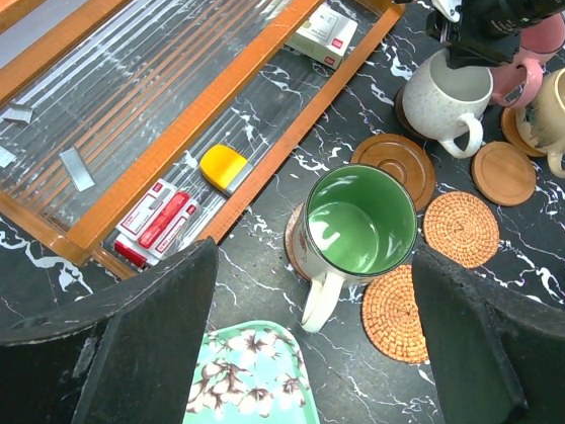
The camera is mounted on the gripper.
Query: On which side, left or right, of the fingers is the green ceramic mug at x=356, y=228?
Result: Right.
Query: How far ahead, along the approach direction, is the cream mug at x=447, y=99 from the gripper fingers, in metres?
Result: 0.282m.
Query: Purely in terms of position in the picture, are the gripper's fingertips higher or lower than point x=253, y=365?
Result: Higher.
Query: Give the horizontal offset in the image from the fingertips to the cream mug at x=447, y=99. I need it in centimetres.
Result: Right 14.2cm.
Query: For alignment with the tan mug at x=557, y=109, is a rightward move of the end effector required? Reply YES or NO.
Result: YES.
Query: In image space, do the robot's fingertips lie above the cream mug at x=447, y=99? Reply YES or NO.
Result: NO.
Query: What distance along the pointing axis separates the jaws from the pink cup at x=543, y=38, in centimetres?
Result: 34.2cm.
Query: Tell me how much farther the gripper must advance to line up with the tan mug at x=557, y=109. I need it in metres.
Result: 0.296m.
